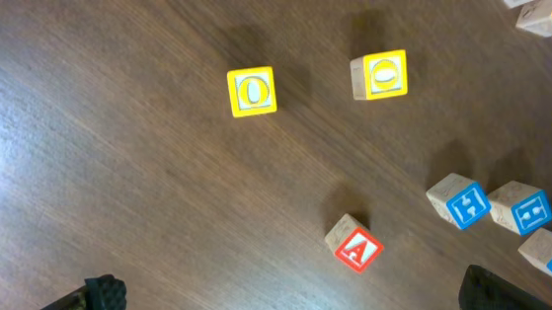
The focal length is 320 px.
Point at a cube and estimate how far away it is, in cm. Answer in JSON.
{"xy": [456, 196], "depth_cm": 25.0}
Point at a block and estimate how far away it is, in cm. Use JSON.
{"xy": [379, 68], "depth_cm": 22.0}
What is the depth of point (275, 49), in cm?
24.0
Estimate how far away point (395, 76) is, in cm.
22.3
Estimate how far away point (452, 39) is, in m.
0.251
